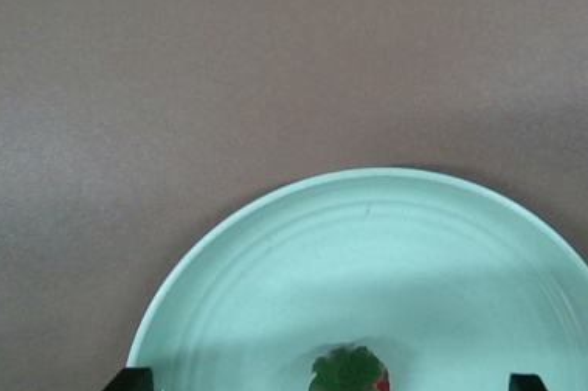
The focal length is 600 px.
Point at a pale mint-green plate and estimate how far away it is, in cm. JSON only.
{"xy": [411, 264], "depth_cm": 24.8}
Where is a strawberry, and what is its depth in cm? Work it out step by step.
Location: (349, 388)
Endpoints: (309, 390), (388, 390)
Size in the image = 388 − 309 = 79 px
Actual size ≈ 3.0 cm
Distance from the camera = focal length × actual size ÷ size in the image = 600 × 3.0 ÷ 79 = 22.8 cm
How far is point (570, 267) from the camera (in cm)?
23.0
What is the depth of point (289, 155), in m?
0.248
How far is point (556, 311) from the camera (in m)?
0.243
